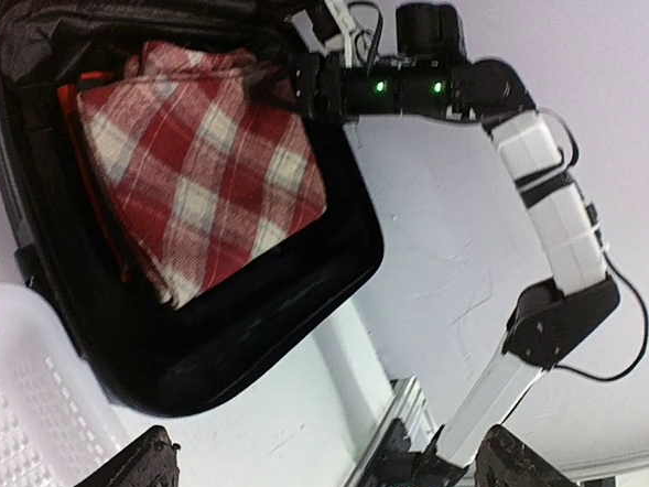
the plaid cloth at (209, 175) offset from the jaw tips along pointing direction - 275 millimetres.
the white perforated basket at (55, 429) offset from the jaw tips along pointing direction - 83 millimetres.
gripper-frame up/down to the plaid cloth - 14 millimetres up.
L/R of the plaid cloth w.r.t. gripper - Left.
Aim at the white perforated basket image vertical direction - Down.
sideways offset of the white perforated basket from fingertips - 220 millimetres to the left.
